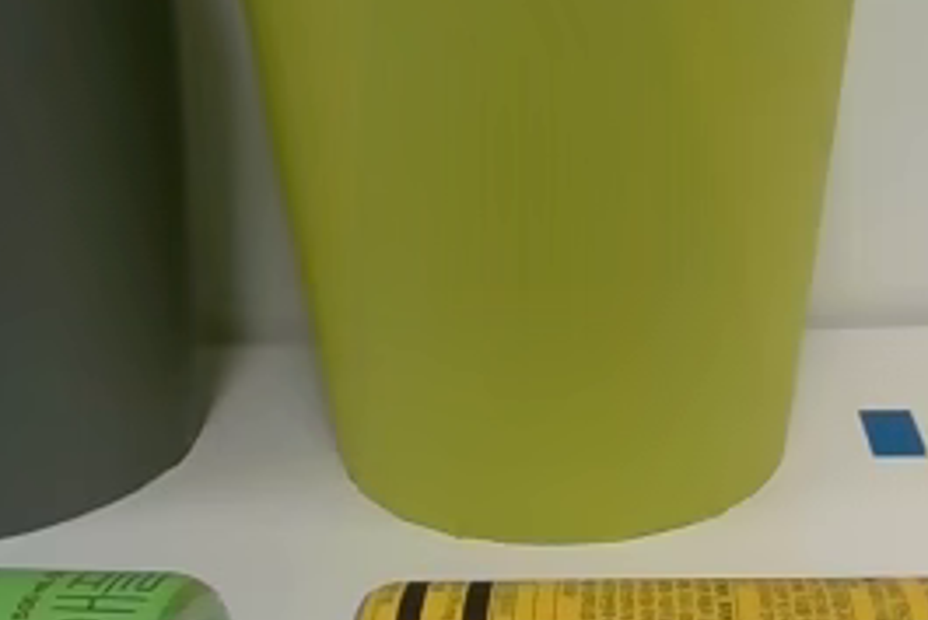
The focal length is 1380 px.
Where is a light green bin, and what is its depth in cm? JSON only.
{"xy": [551, 75], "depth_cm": 34.6}
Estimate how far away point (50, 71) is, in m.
0.382
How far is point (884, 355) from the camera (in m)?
0.549
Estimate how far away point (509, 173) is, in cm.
36.1
